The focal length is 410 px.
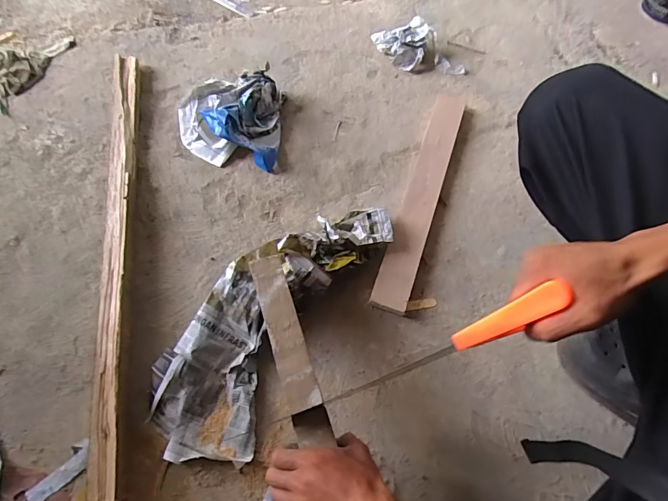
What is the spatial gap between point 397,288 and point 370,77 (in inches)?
18.80

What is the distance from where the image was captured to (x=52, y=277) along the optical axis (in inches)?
25.27

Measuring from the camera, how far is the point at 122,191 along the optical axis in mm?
681

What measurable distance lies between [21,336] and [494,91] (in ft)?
3.09

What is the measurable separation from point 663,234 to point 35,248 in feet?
2.69

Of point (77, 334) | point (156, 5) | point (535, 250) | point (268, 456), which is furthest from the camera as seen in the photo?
point (156, 5)

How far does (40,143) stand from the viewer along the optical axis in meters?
0.75

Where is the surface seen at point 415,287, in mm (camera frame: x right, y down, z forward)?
(130, 59, 644)

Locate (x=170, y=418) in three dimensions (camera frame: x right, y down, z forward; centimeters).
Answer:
(-22.0, 22.7, 54.8)

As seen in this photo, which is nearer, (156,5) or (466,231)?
(466,231)

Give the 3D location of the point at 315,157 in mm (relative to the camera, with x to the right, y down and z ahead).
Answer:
(-35, -173, 758)

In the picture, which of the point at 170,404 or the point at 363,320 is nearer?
the point at 170,404

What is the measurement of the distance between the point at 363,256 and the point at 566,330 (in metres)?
0.36

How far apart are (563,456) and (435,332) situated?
24.4cm

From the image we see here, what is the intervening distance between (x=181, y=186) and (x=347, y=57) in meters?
0.46

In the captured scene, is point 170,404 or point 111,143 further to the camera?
point 111,143

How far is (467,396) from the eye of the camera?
1.923 feet

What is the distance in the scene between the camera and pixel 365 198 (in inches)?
28.44

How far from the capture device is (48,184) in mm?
714

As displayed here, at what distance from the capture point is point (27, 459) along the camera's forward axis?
0.53 m

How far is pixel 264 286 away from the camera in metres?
0.53

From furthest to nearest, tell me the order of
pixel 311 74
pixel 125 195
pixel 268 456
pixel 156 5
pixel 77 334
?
pixel 156 5 > pixel 311 74 > pixel 125 195 > pixel 77 334 > pixel 268 456

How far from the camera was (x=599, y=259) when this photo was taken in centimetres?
32.0
